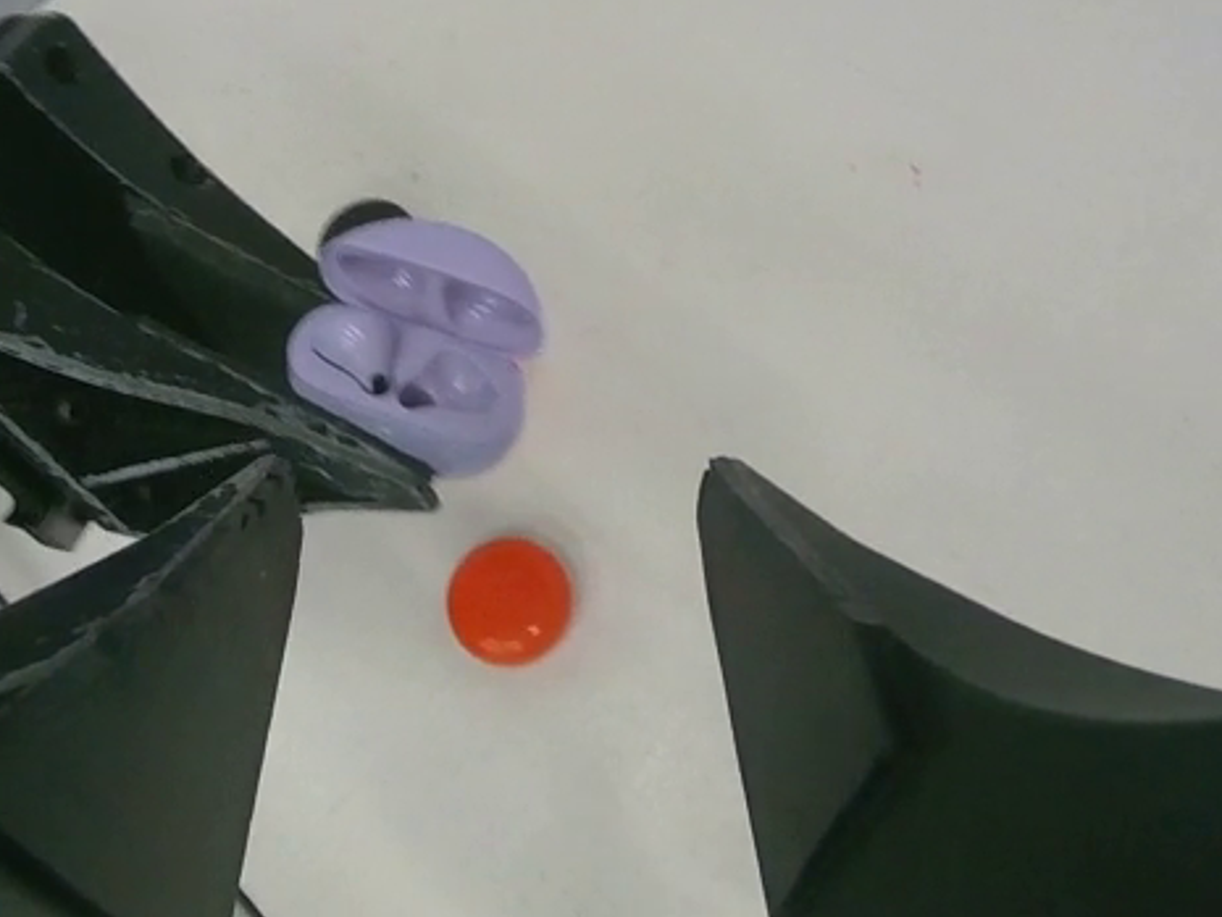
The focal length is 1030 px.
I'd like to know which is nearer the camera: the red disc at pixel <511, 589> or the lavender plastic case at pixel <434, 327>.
The lavender plastic case is closer.
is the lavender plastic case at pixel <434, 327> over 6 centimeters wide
No
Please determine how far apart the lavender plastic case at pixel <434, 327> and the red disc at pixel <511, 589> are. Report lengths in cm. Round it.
Estimated: 21 centimeters.
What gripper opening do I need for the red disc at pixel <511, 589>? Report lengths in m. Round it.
The red disc at pixel <511, 589>: about 0.05 meters.
